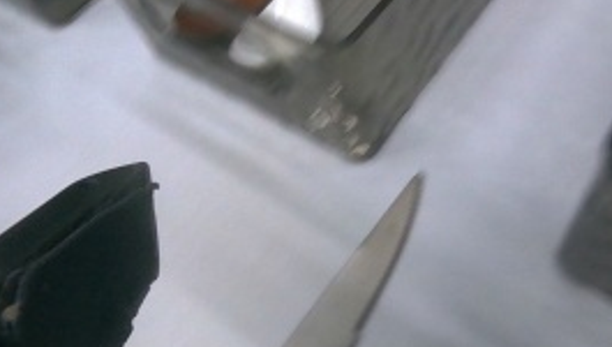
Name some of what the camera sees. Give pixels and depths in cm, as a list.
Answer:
- knife (333, 322): 19.3 cm

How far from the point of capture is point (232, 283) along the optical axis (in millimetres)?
210

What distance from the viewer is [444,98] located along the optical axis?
0.233 m

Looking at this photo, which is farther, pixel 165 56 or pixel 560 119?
pixel 165 56

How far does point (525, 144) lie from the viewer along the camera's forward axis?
0.212 meters

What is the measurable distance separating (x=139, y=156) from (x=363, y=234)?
0.121 m

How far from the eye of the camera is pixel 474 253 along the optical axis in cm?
19.4

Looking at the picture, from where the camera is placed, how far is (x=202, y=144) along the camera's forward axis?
25.0 centimetres

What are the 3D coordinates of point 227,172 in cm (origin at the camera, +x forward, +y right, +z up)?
(23.9, -3.6, 0.1)

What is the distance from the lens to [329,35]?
0.882 ft

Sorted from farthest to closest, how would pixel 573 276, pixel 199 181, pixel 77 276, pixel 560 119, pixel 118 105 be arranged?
pixel 118 105 → pixel 199 181 → pixel 560 119 → pixel 573 276 → pixel 77 276

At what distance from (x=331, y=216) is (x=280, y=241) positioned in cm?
2.4

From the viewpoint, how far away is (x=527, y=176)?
0.671 ft

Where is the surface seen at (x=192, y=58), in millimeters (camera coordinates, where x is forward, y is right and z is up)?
(252, -56, 57)

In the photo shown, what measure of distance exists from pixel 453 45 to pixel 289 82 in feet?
0.306

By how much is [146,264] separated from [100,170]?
190mm

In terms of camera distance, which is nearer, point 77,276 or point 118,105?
point 77,276

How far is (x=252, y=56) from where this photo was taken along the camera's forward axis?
0.237 metres
